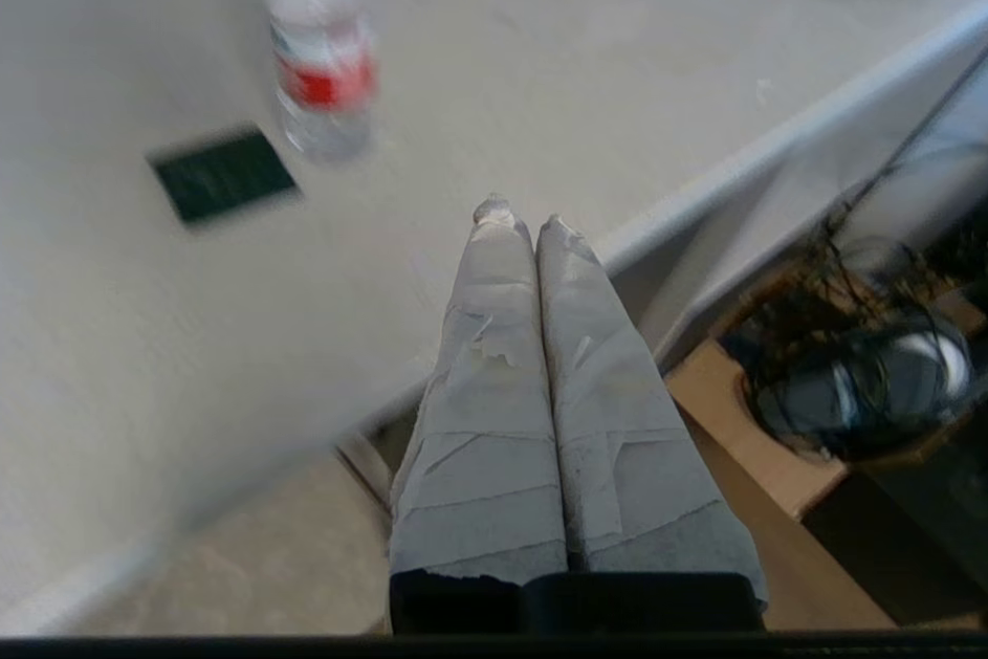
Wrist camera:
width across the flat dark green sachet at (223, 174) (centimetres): 8
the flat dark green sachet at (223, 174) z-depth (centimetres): 50
